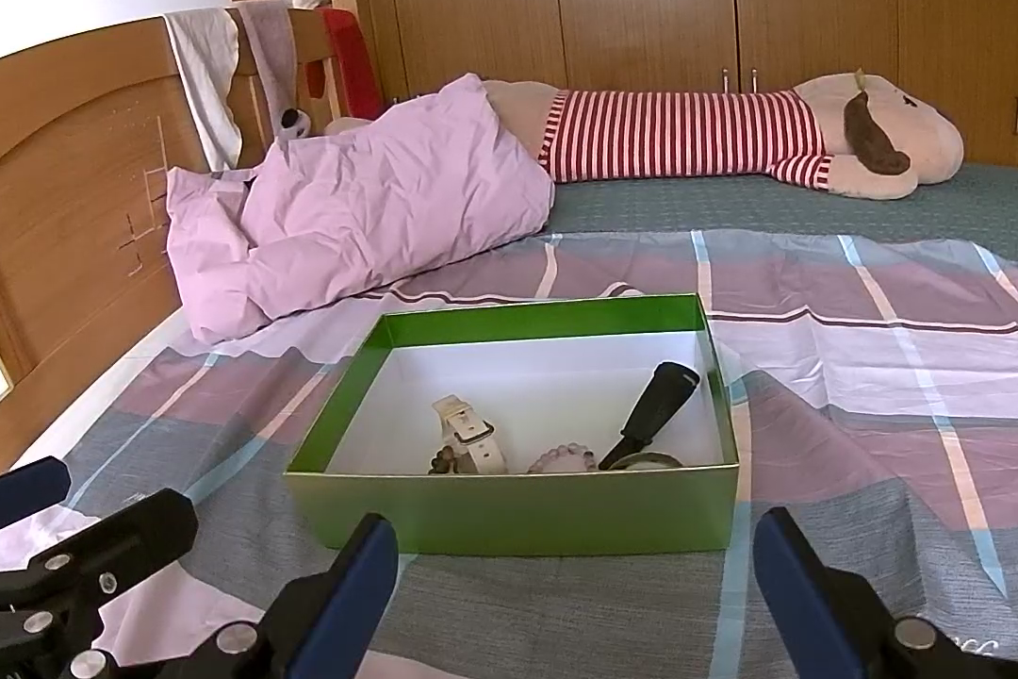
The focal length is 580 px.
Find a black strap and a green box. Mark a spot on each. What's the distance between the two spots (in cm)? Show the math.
Black strap: pixel (650, 408), depth ≈ 43.2 cm
Green box: pixel (511, 510), depth ≈ 32.4 cm
Gap across the image ≈ 10.5 cm
Depth gap = 43.2 − 32.4 = 10.8 cm
Straight-line distance = √(gap across the image² + depth gap²) = √(10.5² + 10.8²) = 15.1 cm
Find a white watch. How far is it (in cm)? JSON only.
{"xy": [477, 438], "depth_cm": 36.9}
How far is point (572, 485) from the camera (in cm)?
30.9
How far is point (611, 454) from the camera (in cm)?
41.6
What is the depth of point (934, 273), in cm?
61.0
